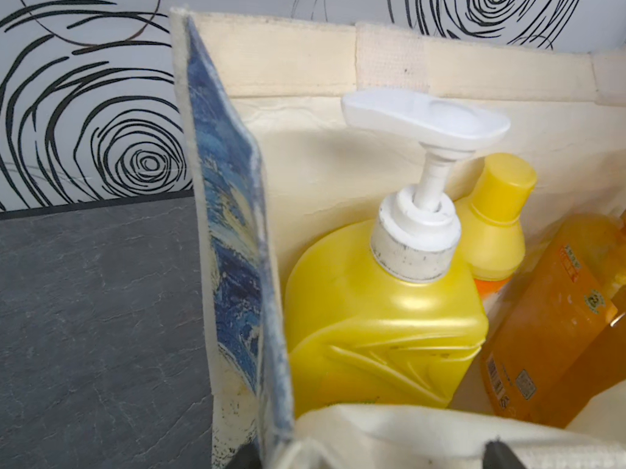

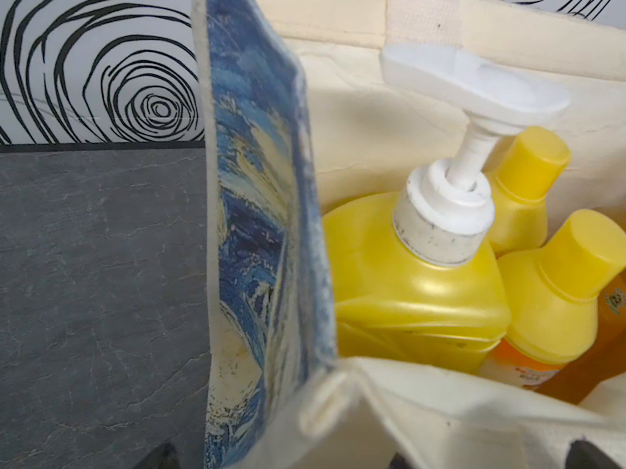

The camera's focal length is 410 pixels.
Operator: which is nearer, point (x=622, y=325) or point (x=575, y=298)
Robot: point (x=575, y=298)
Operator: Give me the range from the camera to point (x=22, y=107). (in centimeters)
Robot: 48.2 centimeters
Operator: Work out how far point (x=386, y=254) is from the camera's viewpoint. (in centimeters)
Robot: 15.6 centimeters
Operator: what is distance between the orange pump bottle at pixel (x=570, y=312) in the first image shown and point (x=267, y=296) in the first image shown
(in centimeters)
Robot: 25.2 centimeters
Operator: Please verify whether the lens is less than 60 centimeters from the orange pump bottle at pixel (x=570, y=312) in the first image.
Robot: yes
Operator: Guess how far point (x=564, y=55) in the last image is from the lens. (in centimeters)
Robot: 19.9 centimeters
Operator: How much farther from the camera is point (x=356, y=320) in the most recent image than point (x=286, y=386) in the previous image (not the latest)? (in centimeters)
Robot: 8.1 centimeters
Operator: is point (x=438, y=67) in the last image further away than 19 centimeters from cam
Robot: no
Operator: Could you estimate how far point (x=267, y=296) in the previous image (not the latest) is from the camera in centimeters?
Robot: 8.4 centimeters
